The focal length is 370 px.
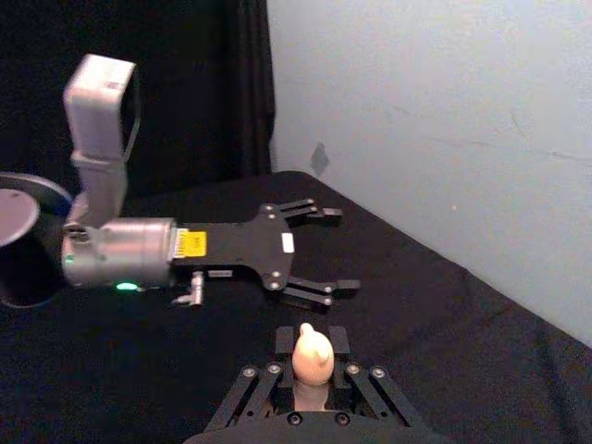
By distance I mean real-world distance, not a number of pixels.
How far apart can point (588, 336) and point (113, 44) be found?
0.879m

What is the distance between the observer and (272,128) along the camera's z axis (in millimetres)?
907

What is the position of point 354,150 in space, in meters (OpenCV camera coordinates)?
(0.108, -0.128, 0.648)

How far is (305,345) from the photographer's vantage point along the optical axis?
139 mm

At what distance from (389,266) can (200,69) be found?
0.607 metres

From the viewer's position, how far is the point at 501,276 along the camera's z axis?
44.9 centimetres

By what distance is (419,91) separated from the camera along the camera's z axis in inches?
19.37

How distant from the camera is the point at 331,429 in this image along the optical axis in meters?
0.094

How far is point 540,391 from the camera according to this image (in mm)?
324

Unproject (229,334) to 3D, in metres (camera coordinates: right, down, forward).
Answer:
(-0.068, 0.120, 0.389)

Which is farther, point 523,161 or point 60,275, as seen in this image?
point 523,161

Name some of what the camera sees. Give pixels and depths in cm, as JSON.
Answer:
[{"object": "stirring spoon", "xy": [313, 356], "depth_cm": 13.6}]

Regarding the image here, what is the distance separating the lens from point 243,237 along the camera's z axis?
0.301 meters

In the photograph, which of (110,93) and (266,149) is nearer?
(110,93)

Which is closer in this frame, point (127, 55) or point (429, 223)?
point (429, 223)

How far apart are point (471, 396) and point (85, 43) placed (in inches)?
32.84

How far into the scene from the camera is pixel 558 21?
0.335 m

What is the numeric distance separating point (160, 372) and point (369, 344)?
20.8 cm
